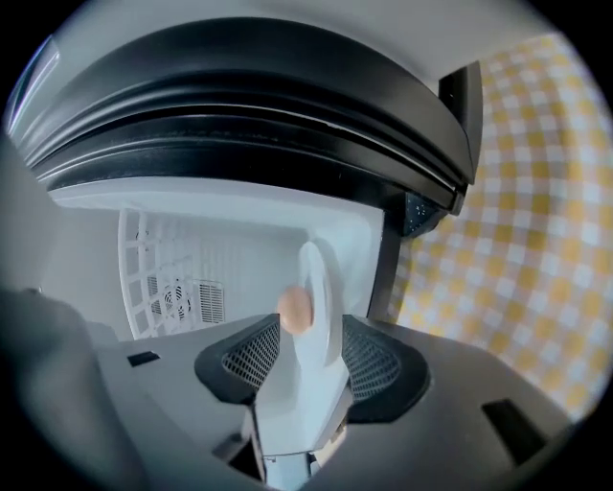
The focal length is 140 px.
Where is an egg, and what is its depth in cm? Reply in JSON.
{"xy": [295, 310], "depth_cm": 15.1}
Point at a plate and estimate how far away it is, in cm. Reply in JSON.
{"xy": [315, 287], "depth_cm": 15.0}
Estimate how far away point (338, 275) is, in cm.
11.7
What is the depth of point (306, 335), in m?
0.163
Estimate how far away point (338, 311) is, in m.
0.110
